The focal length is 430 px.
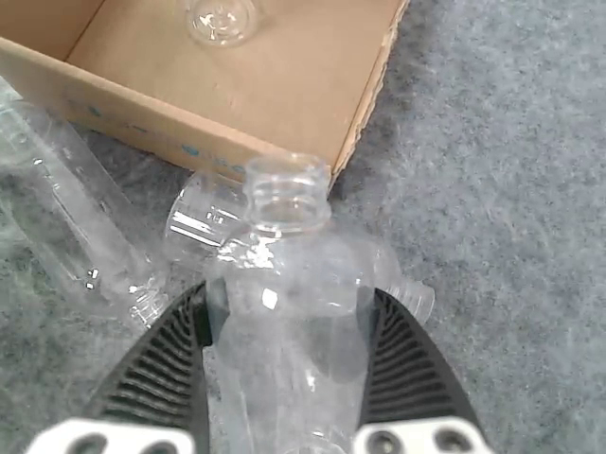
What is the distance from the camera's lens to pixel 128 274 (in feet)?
0.641

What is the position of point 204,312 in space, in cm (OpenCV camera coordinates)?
(-3.0, 2.4, 12.0)

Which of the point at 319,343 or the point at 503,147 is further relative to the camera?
the point at 503,147

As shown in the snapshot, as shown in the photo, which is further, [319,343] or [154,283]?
[154,283]

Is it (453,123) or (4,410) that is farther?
(453,123)

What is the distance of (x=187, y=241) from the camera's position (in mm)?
194

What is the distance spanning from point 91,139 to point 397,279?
0.166 meters

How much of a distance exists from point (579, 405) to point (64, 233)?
24.8 centimetres

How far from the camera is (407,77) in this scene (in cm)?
23.9

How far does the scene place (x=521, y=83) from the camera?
0.244m

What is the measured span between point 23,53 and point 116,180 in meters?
0.066

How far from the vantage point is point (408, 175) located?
22.0 cm

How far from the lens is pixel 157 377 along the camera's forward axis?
0.297 feet

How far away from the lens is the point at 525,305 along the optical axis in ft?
0.671

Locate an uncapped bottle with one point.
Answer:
[285,199]

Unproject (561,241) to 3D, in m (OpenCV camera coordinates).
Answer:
(0.125, 0.007, 0.215)

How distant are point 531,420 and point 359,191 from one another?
13.0 centimetres

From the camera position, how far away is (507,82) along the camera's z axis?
9.58 inches
